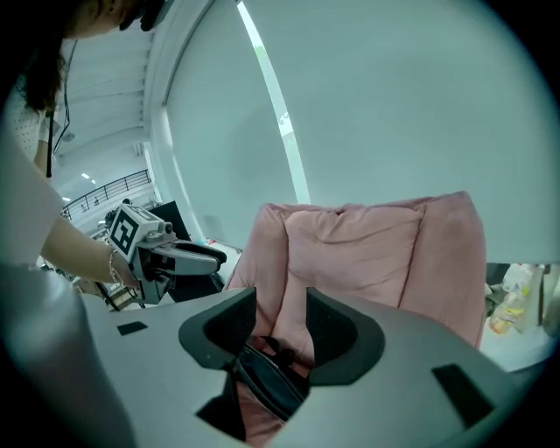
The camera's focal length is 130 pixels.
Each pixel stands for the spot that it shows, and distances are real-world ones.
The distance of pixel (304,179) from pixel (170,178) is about 1828mm.
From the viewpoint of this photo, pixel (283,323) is 386mm away.
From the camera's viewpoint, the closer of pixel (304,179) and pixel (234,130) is pixel (304,179).
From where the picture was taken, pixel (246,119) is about 522mm away.
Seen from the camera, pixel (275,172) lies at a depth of 555mm.
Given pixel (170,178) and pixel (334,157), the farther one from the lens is pixel (170,178).
